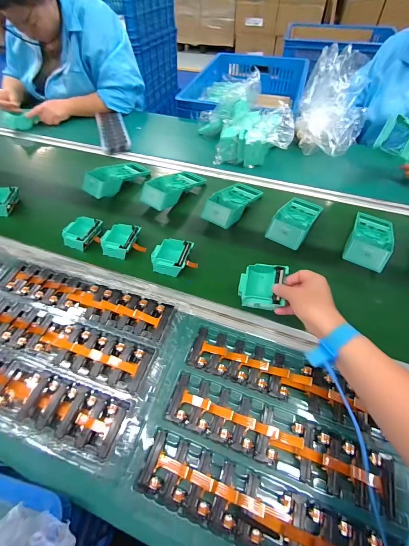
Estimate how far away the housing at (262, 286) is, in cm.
47.0
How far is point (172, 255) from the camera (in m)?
0.530
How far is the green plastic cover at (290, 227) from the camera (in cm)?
62.4
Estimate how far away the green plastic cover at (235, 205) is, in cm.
65.7
